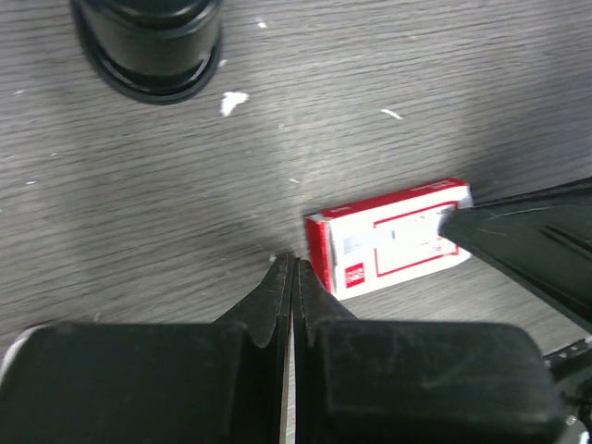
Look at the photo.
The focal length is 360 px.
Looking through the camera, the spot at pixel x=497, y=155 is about 6.8 in away.
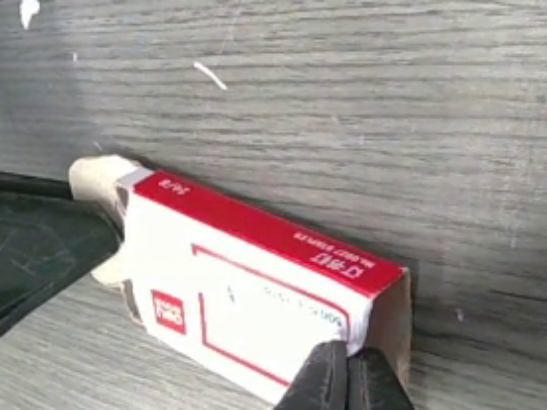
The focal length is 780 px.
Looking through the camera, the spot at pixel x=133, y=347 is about 8.7 in away.
